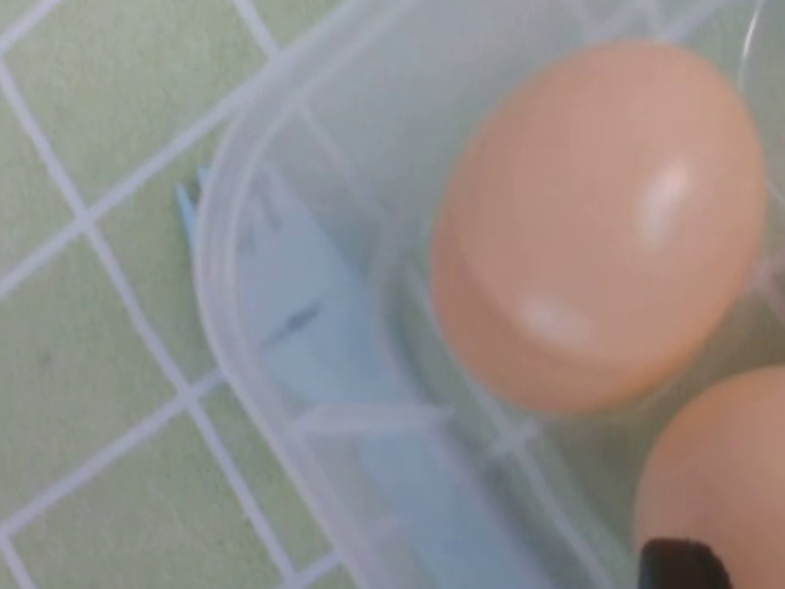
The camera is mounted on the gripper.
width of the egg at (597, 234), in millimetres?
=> 44 millimetres, roughly.
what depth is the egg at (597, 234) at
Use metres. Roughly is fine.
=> The depth is 0.14 metres.
